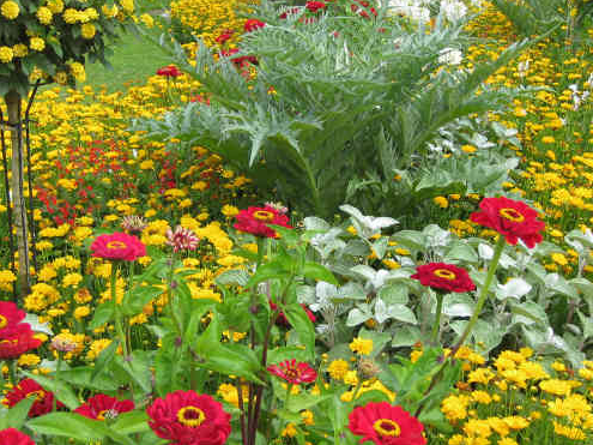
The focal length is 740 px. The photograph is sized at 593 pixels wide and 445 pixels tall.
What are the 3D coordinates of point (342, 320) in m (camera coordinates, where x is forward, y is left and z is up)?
(2.80, -0.17, -0.37)

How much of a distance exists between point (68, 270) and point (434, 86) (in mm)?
1884

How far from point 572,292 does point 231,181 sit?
202 cm

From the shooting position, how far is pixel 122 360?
5.20 ft

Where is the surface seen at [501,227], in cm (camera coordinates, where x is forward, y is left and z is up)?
(148, -41, -1)

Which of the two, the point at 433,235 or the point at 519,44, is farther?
the point at 519,44

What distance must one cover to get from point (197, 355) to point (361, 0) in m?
5.38

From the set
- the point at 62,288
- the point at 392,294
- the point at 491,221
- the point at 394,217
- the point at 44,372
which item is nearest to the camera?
the point at 491,221

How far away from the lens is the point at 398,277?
2607 mm

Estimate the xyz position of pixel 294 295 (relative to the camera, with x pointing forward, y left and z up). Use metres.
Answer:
(1.57, 0.00, -0.15)

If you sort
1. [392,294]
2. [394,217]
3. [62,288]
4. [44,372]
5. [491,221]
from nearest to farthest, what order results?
[491,221] < [44,372] < [392,294] < [62,288] < [394,217]

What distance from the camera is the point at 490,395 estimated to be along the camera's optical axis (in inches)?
90.0

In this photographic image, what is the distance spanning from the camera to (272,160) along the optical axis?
362 centimetres

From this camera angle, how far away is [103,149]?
4375mm

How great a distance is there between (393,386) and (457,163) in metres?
1.98

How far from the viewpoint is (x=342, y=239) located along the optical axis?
3411mm

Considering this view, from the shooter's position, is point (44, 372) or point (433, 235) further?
point (433, 235)

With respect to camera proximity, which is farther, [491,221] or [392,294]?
[392,294]

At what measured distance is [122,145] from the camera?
4498mm

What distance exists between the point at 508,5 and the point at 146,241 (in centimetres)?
574

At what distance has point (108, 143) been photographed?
4.46 m

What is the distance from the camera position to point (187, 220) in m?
2.91

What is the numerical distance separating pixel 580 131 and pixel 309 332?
13.4ft
